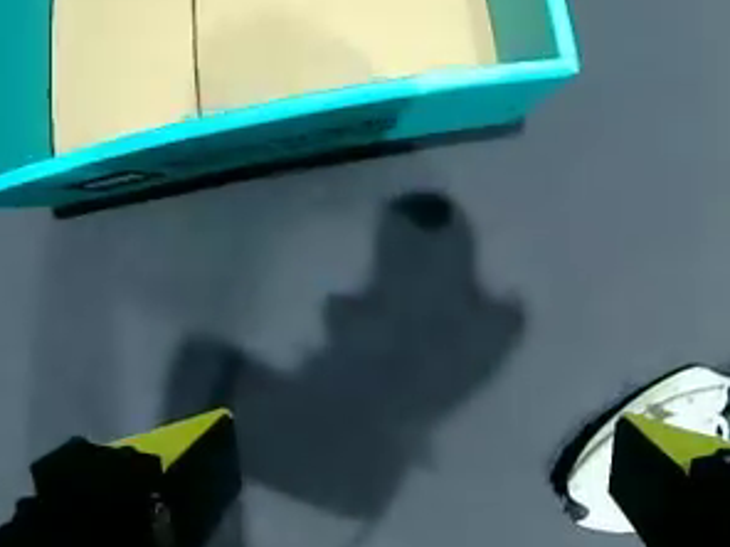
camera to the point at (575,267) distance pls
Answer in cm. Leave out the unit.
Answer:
34
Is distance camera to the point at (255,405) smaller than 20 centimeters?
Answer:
no
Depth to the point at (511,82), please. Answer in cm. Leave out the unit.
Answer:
20
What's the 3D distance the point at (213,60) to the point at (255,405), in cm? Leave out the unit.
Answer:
25
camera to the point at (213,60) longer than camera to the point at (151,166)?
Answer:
yes
